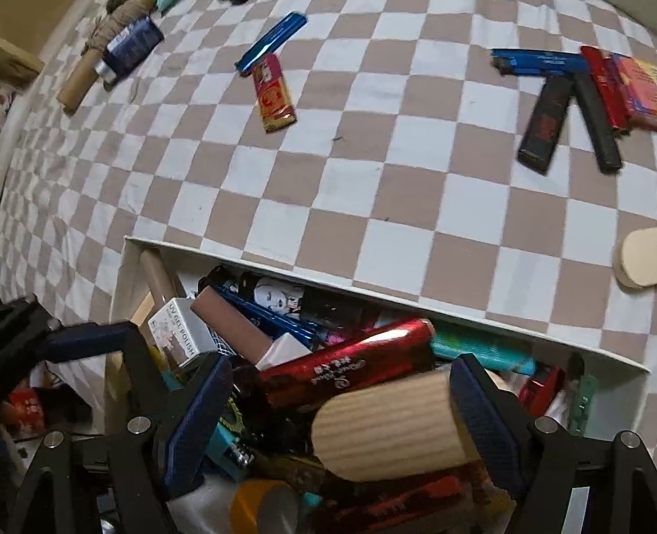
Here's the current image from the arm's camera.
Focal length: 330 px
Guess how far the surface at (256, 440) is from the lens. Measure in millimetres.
152 mm.

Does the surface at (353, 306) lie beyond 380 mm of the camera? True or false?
False.

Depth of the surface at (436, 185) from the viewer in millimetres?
188 mm.

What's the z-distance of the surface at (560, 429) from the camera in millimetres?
61 mm.

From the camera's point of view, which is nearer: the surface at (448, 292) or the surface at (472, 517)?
The surface at (472, 517).

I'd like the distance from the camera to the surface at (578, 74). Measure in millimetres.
155 mm.

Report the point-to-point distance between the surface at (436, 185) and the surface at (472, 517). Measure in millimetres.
187 mm.

